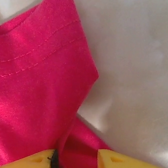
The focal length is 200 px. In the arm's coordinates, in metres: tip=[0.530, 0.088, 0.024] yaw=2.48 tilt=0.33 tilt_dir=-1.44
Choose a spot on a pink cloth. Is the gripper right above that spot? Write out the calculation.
Pink cloth: pixel (6, 97)
Going straight down, the gripper lands at: (78, 156)
Gap right in the picture ≈ -0.034 m
Gap up in the picture ≈ 0.029 m
Picture right, in the arm's axes = (cos(yaw), sin(yaw)) = (cos(2.48), sin(2.48)) = (-0.789, 0.614)
Picture up, in the arm's axes = (-sin(yaw), cos(yaw)) = (-0.614, -0.789)
Move = gap right * picture right + gap up * picture up = -0.034 * (-0.789, 0.614) + 0.029 * (-0.614, -0.789) = (0.009, -0.044) m
Target = tip + move = (0.530, 0.088) + (0.009, -0.044) = (0.539, 0.044) m
Distance to move = sqrt(0.009^2 + (-0.044)^2) = 0.045 m
Lined up (within 0.02 m)? 0.045 >= 0.02, so no
